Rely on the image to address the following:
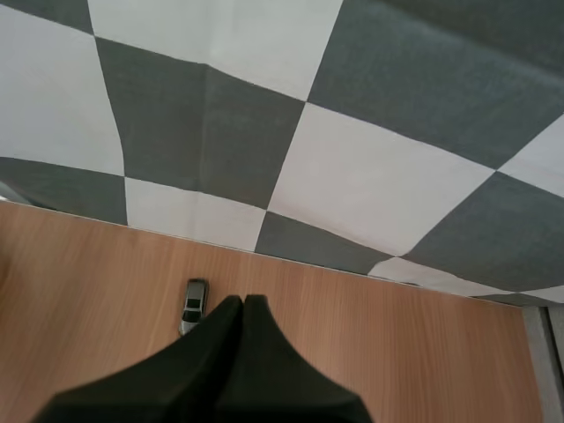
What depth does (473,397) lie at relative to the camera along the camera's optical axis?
1.389 ft

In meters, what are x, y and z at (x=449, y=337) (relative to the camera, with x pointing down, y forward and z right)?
(0.163, 0.450, 0.220)

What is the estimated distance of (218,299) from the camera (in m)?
0.407

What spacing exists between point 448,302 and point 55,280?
49.5 centimetres

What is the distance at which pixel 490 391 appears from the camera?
1.414 feet

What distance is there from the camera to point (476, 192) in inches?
11.24

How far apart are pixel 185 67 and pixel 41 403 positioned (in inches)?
13.41

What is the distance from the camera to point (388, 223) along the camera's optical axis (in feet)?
1.134

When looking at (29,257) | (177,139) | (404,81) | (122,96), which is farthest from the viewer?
(29,257)

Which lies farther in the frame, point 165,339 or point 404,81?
point 165,339

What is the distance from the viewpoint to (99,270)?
15.29 inches

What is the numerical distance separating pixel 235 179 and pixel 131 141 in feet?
0.340

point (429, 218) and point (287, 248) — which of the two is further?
point (287, 248)

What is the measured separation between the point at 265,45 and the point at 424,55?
0.101 meters

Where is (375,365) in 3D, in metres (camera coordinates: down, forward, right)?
(0.184, 0.415, 0.112)

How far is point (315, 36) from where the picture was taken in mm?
214

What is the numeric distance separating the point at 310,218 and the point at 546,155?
210 millimetres

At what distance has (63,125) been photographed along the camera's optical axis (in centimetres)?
31.2

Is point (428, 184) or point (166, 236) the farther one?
point (166, 236)

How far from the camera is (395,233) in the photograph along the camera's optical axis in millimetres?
355

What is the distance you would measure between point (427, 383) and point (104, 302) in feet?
1.296

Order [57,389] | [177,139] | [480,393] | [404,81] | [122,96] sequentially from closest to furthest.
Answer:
[404,81] → [122,96] → [177,139] → [57,389] → [480,393]

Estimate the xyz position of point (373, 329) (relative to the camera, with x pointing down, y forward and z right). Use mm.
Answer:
(145, 433, 113)
